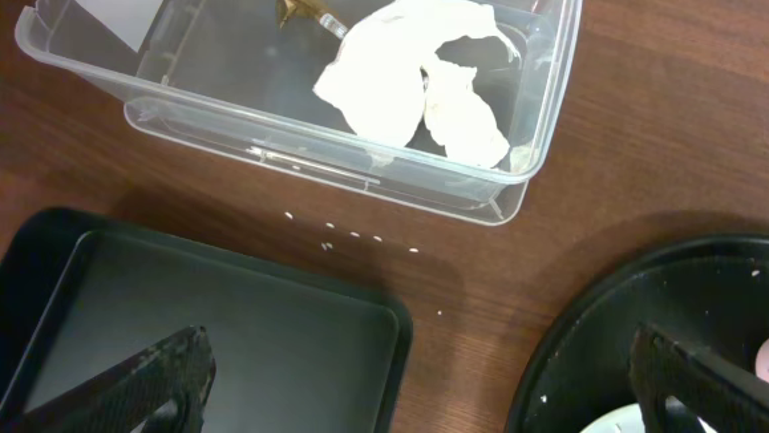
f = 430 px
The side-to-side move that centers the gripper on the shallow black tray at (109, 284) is 23.3 centimetres to the left.
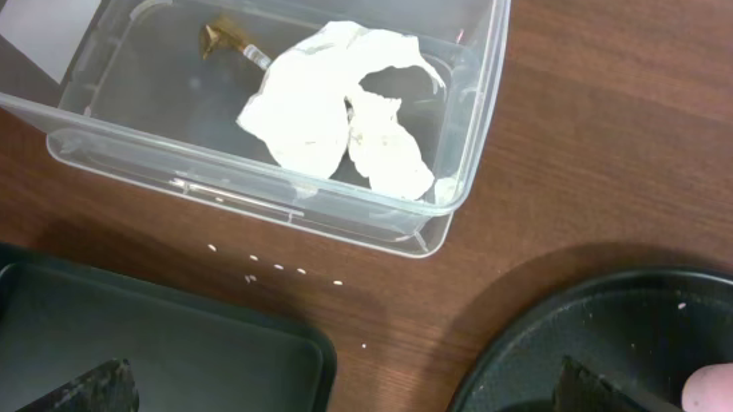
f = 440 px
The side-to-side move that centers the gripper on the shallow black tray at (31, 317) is 23.4 centimetres to the left.
